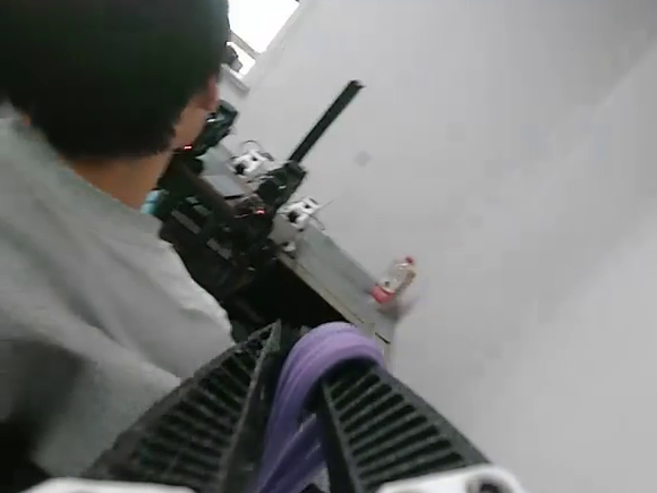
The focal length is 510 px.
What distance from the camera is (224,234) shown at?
130.1cm

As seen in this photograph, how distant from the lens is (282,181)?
128.2 centimetres

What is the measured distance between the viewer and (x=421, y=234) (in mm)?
2161

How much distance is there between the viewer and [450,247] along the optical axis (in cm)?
214.6

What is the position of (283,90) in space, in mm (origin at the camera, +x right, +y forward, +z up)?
(-193, 2221, 676)

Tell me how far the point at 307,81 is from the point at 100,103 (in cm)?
186.1

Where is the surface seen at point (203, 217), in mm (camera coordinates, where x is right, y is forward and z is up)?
(-317, 1302, 75)

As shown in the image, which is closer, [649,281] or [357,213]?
[649,281]

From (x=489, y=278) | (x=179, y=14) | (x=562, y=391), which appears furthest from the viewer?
(x=489, y=278)

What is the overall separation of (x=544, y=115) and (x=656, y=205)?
74.8cm

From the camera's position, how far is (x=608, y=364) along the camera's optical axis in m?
1.098

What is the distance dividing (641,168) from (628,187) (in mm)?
74

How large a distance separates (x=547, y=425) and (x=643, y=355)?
0.820 feet

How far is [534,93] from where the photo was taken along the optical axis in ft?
6.652

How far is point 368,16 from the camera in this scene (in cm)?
211.0

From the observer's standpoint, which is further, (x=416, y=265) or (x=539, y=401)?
(x=416, y=265)

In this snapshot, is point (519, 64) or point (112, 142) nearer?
point (112, 142)

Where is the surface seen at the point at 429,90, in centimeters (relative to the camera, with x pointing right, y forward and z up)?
(41.3, 209.1, 63.7)

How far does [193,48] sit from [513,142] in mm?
1849

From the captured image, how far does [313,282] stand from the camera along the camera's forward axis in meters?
1.665

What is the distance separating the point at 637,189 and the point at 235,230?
1.179 meters

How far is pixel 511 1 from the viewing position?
6.587 ft

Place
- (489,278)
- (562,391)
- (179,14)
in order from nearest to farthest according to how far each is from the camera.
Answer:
(179,14) → (562,391) → (489,278)
